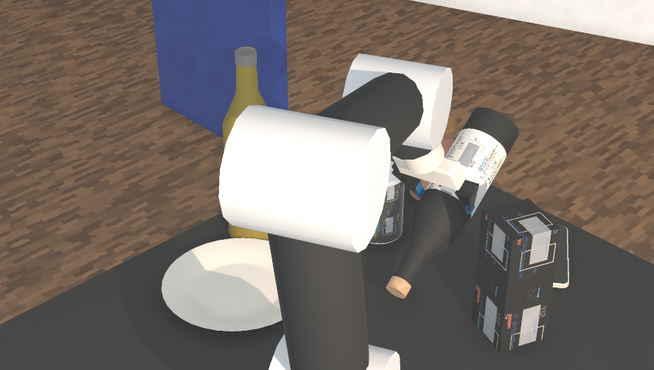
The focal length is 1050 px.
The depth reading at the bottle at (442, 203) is 1.46 meters.
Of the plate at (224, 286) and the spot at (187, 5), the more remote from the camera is the spot at (187, 5).
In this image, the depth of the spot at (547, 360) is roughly 1.37 meters.
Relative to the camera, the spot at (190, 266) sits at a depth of 1.52 meters.
